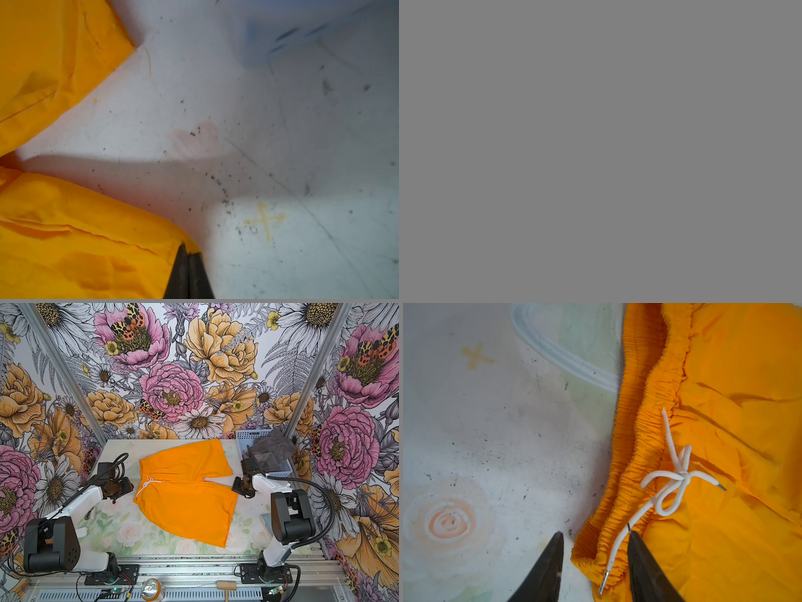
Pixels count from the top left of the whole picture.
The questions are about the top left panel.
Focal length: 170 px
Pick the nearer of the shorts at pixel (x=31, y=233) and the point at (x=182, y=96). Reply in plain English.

That's the point at (x=182, y=96).

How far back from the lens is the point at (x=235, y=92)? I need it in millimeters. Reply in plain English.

It's about 106 mm away.

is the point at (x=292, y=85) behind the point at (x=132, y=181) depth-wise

No.

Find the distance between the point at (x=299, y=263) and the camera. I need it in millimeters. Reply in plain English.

Maybe 113 mm.

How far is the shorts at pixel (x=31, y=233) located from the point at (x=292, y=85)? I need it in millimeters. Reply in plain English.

Around 235 mm, point to point.

